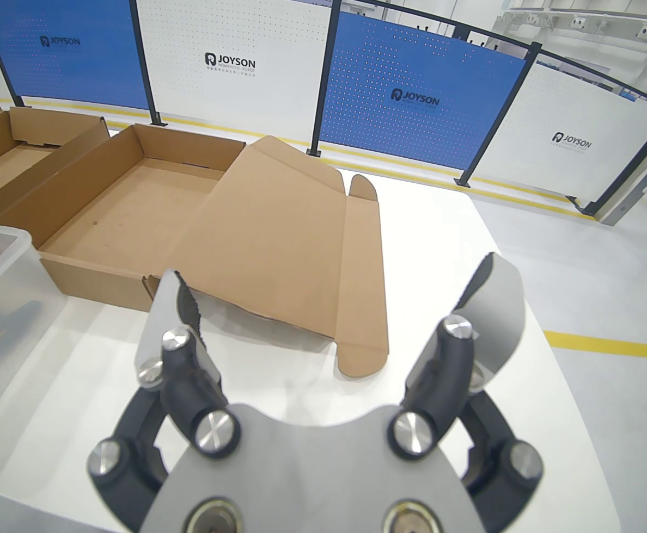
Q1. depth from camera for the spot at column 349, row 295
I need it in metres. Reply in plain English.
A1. It's 0.35 meters away.

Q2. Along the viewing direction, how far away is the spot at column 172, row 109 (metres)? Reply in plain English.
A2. It's 2.23 meters away.

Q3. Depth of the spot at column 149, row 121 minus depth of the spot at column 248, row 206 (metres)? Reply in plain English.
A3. The gap is 1.89 meters.

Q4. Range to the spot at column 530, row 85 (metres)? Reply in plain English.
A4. 1.88 meters, roughly.

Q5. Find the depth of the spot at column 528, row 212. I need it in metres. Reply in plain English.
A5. The spot at column 528, row 212 sits about 2.34 meters away.

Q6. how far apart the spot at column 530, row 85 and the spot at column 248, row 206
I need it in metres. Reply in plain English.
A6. Approximately 2.65 meters.

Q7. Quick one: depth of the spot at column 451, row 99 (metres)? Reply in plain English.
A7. I'd say 2.02 meters.

